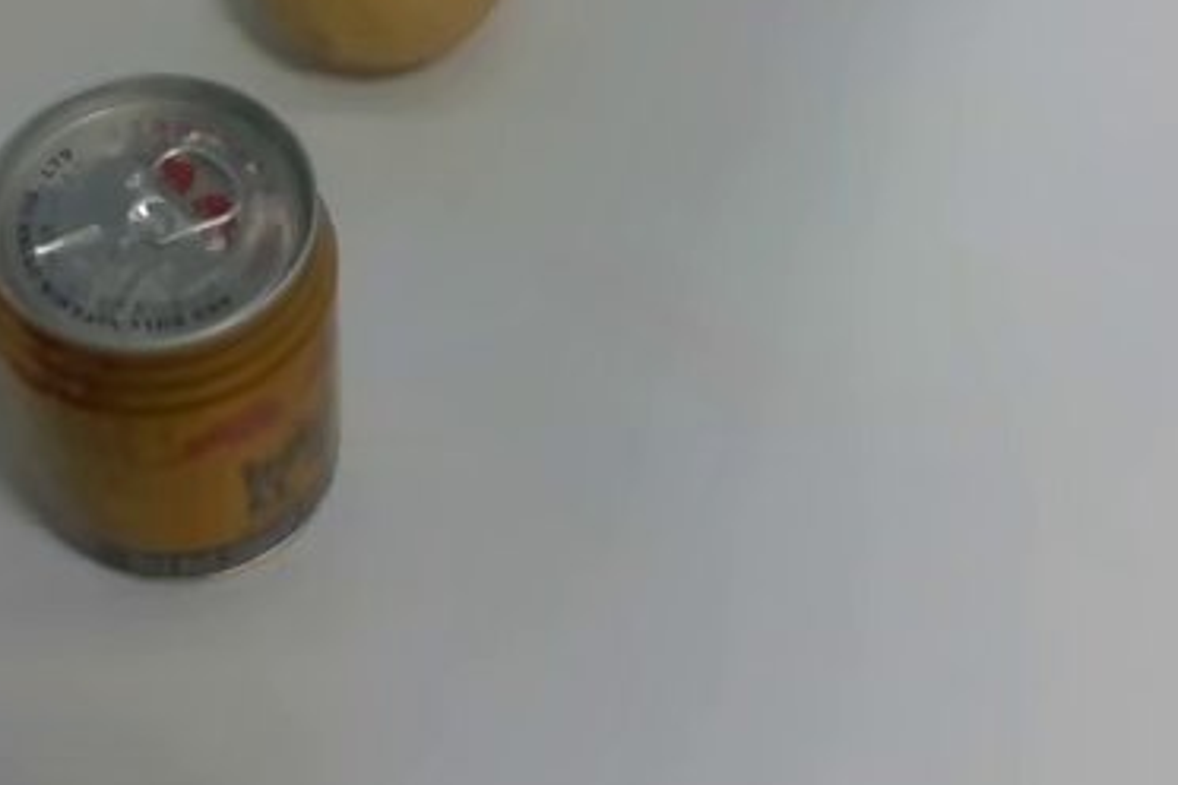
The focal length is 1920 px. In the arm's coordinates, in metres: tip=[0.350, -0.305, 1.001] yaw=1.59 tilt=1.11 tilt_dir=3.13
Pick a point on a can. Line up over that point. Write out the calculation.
Can: at (159, 318)
Where the gripper would land: below the image
Offset right in the image ~ -0.052 m
Offset up in the image ~ 0.143 m
Image right, in the arm's axes = (cos(yaw), sin(yaw)) = (cos(1.59), sin(1.59)) = (-0.019, 1.000)
Image up, in the arm's axes = (-sin(yaw), cos(yaw)) = (-1.000, -0.019)
Move = offset right * image right + offset up * image up = -0.052 * (-0.019, 1.000) + 0.143 * (-1.000, -0.019) = (-0.142, -0.055) m
Target = tip + move = (0.350, -0.305) + (-0.142, -0.055) = (0.208, -0.360) m
Length of the move = sqrt((-0.142)**2 + (-0.055)**2) = 0.152 m
Lined up already (within 0.02 m)? 0.152 >= 0.02, so no
